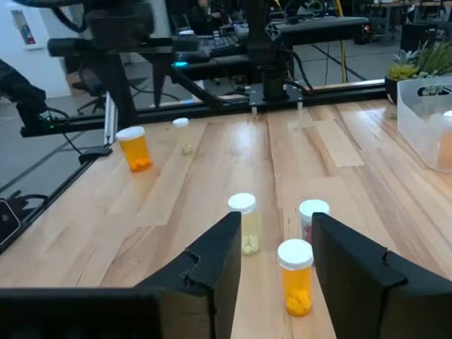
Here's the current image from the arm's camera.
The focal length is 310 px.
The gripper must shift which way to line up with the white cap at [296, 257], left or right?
right
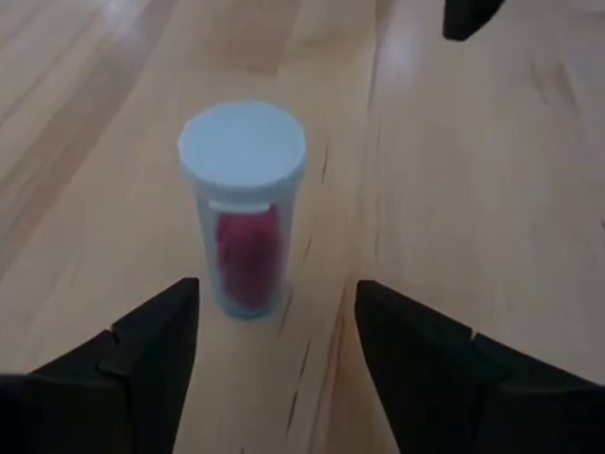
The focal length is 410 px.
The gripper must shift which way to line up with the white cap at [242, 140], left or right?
left
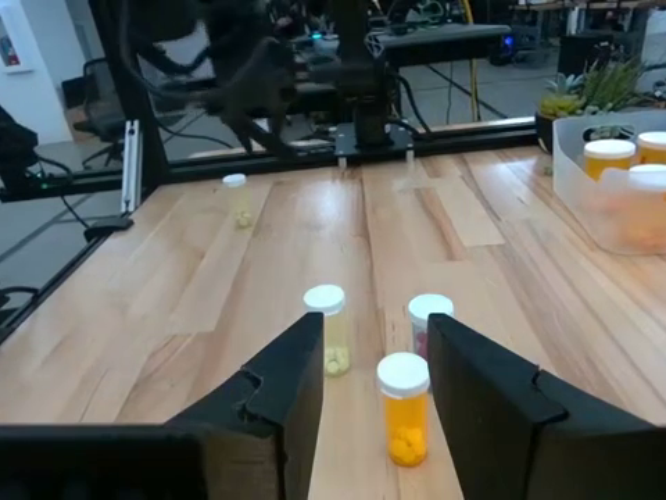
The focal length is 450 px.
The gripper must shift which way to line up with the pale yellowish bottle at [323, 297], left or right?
left
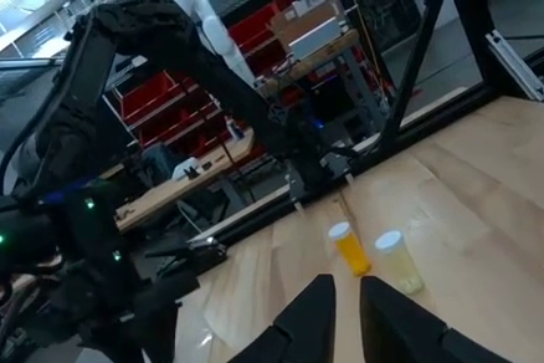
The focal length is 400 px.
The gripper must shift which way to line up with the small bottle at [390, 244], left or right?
right
